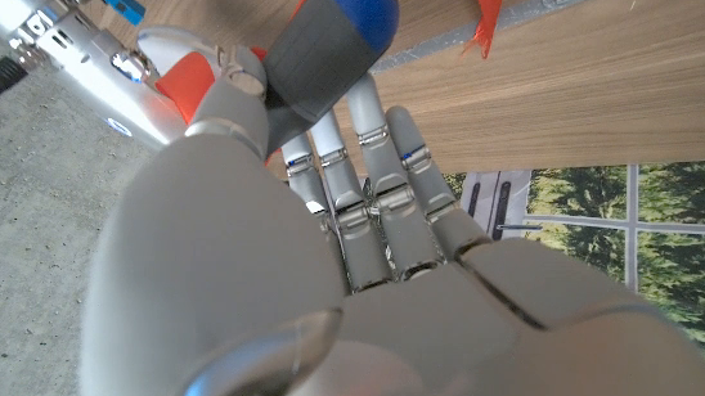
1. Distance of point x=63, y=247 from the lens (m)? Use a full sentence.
From where the picture was taken, point x=63, y=247 is about 0.617m away.
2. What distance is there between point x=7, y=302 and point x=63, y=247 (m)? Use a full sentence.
distance from point x=7, y=302 to point x=63, y=247 is roughly 0.133m
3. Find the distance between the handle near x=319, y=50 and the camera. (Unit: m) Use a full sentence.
Looking through the camera, the handle near x=319, y=50 is about 0.112m away.
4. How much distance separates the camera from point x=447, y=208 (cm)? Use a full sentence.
The z-distance from the camera to point x=447, y=208 is 11.6cm.
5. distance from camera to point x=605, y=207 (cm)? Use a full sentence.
Point x=605, y=207 lies at roughly 41.2cm from the camera.
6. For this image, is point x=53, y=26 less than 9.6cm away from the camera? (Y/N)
N
